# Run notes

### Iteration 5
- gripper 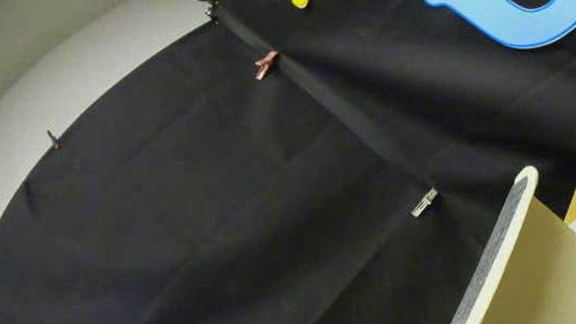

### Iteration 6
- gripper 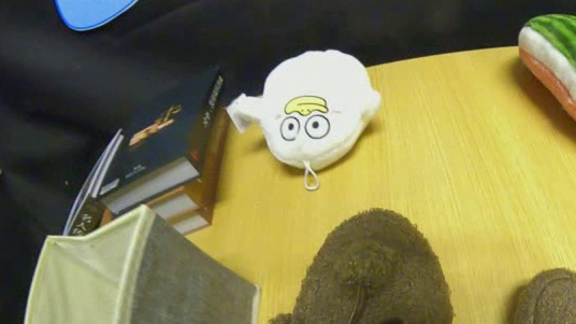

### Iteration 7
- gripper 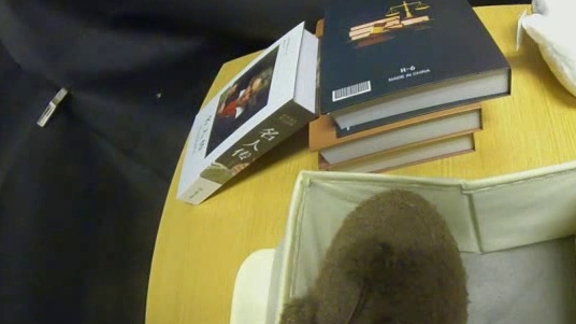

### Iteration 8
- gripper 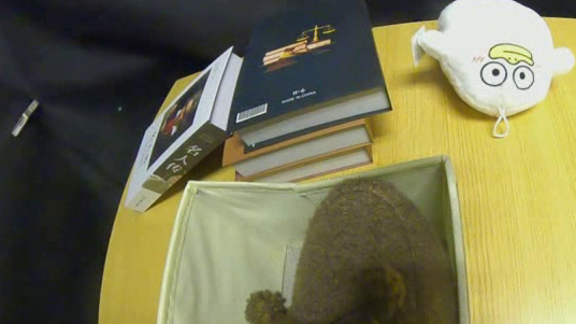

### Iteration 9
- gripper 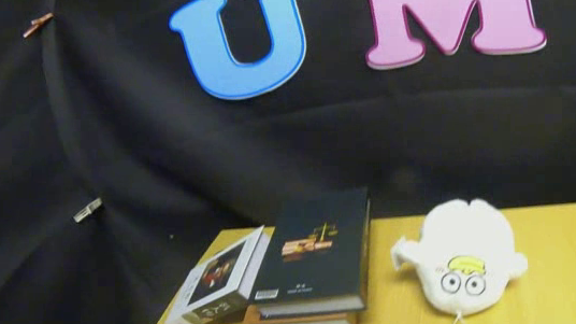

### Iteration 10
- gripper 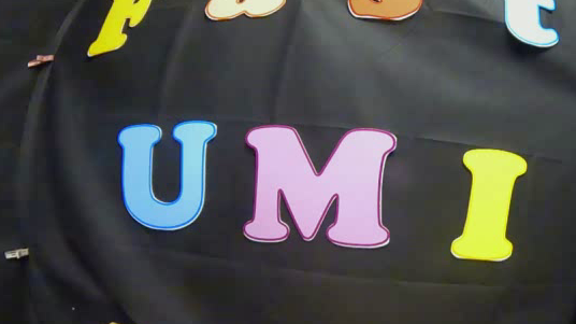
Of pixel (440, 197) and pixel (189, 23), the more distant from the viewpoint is pixel (189, 23).
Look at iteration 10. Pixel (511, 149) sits 0.762 metres from the camera.
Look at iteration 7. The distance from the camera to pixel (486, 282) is 0.247 metres.
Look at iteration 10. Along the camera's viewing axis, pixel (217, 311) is 0.885 metres out.
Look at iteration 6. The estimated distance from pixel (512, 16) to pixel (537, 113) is 0.412 metres.
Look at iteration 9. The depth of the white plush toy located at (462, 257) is 0.408 metres.
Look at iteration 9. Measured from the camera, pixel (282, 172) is 0.845 metres away.
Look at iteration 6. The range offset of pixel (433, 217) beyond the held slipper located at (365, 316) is 0.222 metres.
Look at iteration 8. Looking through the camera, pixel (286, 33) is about 0.454 metres away.
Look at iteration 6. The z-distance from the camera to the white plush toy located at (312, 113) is 0.422 metres.
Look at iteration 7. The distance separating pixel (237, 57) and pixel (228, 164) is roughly 0.411 metres.
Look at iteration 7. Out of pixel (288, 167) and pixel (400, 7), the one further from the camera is pixel (288, 167).
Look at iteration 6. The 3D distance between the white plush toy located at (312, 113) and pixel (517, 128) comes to 0.265 metres.
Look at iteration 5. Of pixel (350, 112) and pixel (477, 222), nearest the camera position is pixel (477, 222).
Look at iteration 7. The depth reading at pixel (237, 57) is 0.737 metres.
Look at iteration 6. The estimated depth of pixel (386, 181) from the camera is 0.406 metres.
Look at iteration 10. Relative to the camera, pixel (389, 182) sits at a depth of 0.816 metres.
